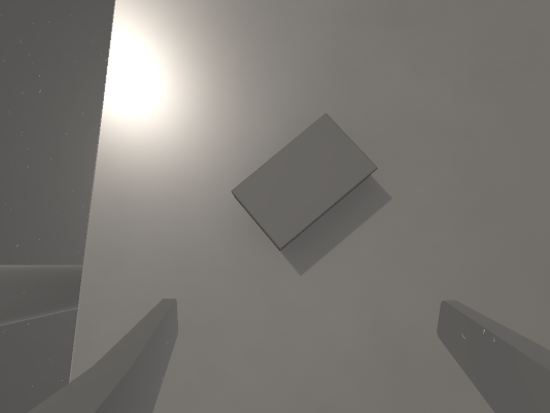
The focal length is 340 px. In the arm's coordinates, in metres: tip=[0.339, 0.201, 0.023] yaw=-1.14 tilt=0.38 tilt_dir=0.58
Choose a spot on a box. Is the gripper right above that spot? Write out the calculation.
Box: at (303, 181)
Spot straight below the gripper: (293, 292)
Gap right in the picture: about 0.006 m
Gap up in the picture: about 0.072 m
Picture right, in the arm's axes = (cos(yaw), sin(yaw)) = (cos(-1.14), sin(-1.14)) = (0.418, -0.909)
Picture up, in the arm's axes = (-sin(yaw), cos(yaw)) = (0.909, 0.418)
Move = gap right * picture right + gap up * picture up = 0.006 * (0.418, -0.909) + 0.072 * (0.909, 0.418) = (0.068, 0.025) m
New position = tip + move = (0.339, 0.201) + (0.068, 0.025) = (0.407, 0.226) m
Distance to move = sqrt(0.068^2 + 0.025^2) = 0.072 m
Lined up (within 0.02 m)? 0.072 >= 0.02, so no
